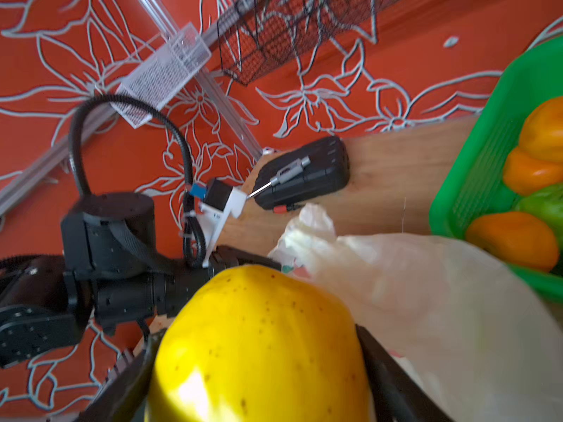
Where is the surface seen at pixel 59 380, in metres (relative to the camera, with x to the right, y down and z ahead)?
(-0.527, 0.377, 0.529)

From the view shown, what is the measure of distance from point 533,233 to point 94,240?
0.424 m

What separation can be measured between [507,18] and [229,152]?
72.5cm

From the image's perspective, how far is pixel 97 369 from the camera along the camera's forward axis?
0.585 metres

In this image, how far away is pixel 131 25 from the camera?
605mm

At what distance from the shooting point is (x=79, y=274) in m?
0.198

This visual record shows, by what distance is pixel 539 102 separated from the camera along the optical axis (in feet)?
1.334

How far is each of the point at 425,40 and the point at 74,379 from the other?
104.2 cm

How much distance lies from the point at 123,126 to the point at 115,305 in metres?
0.558

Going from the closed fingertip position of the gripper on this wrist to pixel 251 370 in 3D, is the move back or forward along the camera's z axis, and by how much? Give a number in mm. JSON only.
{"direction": "back", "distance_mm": 32}

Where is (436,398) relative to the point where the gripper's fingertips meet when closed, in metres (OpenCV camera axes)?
(0.101, 0.058, 0.059)

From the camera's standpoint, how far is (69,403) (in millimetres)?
545

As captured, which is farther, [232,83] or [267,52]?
[232,83]

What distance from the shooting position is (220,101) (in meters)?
0.803

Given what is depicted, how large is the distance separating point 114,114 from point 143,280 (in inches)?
21.85

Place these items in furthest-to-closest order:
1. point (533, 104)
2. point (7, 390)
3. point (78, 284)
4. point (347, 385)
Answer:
point (7, 390)
point (533, 104)
point (78, 284)
point (347, 385)

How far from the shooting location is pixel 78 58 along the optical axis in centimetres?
52.5

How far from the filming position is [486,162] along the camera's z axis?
1.133 ft

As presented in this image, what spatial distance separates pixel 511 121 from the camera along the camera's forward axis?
1.227ft

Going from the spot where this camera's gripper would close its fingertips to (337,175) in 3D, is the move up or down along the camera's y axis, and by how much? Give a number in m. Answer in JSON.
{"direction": "up", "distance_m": 0.121}

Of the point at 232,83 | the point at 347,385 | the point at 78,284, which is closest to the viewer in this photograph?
the point at 347,385

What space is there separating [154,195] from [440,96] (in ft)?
2.450

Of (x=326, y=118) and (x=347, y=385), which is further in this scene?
(x=326, y=118)

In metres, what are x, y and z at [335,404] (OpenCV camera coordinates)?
(0.014, 0.048, 0.066)

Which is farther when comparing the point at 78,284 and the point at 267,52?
the point at 267,52

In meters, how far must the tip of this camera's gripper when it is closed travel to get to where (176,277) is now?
0.184

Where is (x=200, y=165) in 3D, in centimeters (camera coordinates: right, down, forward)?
(-27.6, -14.3, 77.5)
